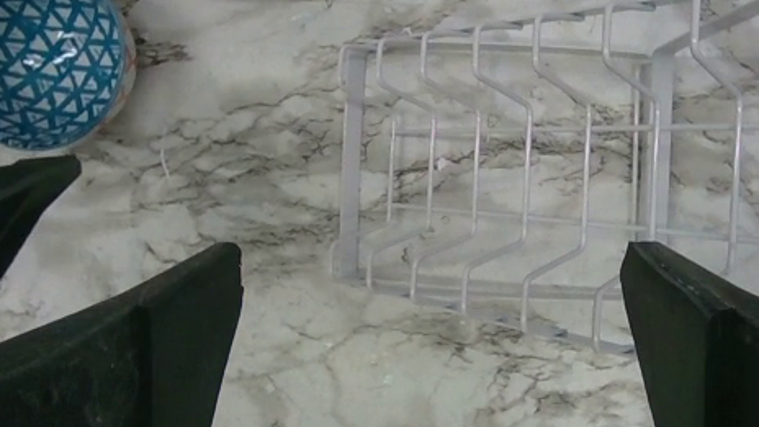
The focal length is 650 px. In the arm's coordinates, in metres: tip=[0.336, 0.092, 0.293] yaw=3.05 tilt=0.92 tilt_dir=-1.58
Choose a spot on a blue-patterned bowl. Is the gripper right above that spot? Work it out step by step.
Blue-patterned bowl: pixel (38, 43)
Where the gripper would land: (486, 213)
Offset right in the picture: about -0.301 m
Offset up in the picture: about 0.117 m
Picture right, in the arm's axes = (cos(yaw), sin(yaw)) = (cos(3.05), sin(3.05)) = (-0.996, 0.091)
Picture up, in the arm's axes = (-sin(yaw), cos(yaw)) = (-0.091, -0.996)
Move = offset right * picture right + offset up * picture up = -0.301 * (-0.996, 0.091) + 0.117 * (-0.091, -0.996) = (0.289, -0.144) m
New position = tip + move = (0.336, 0.092) + (0.289, -0.144) = (0.625, -0.052) m
Distance to move = sqrt(0.289^2 + (-0.144)^2) = 0.323 m
Lined up (within 0.02 m)? 0.323 >= 0.02, so no
